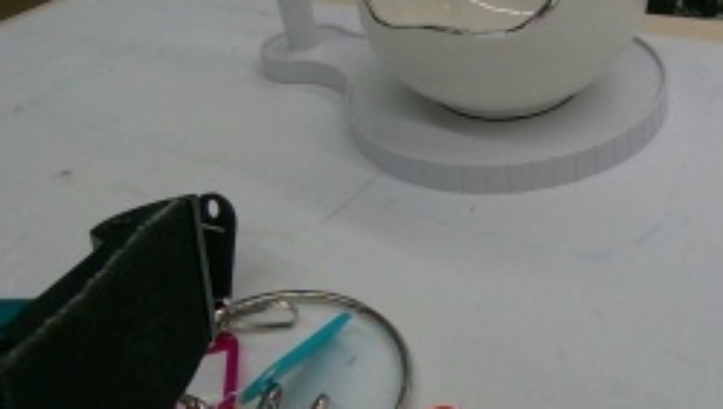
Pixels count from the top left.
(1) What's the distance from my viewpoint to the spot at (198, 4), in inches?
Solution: The spot at (198, 4) sits about 21.8 inches away.
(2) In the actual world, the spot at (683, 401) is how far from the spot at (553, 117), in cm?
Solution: I get 14.8 centimetres.
